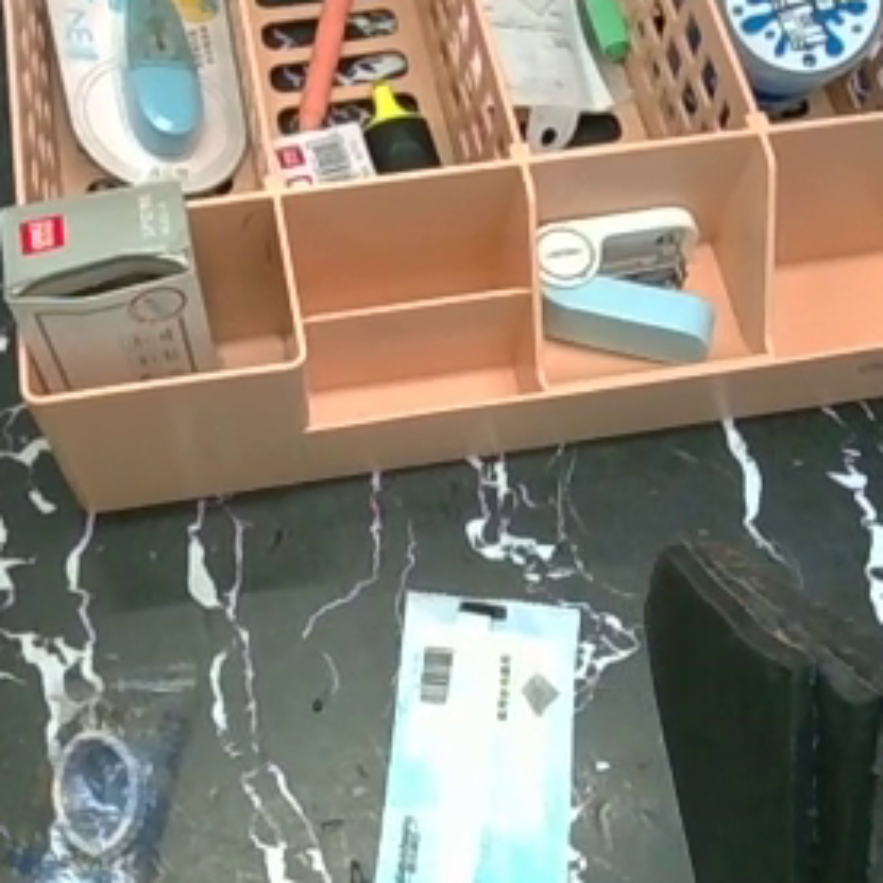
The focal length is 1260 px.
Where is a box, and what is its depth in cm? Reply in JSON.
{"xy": [100, 266], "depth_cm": 35.1}
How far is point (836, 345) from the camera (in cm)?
47.2
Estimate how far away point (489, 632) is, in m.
0.424
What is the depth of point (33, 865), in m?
0.392
